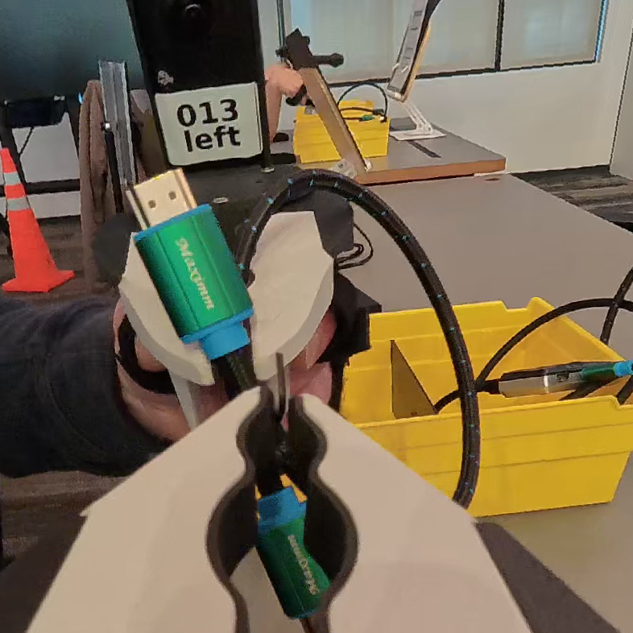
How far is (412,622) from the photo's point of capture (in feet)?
0.239

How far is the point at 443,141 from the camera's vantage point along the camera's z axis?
2358 mm

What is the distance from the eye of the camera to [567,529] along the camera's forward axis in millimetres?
475

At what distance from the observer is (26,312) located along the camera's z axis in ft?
1.339

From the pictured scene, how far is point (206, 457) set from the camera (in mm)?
105

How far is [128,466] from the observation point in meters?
0.370

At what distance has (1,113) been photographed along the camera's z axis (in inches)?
138.18

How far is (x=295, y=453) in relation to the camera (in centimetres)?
12.2

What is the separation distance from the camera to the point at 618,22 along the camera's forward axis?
16.953ft
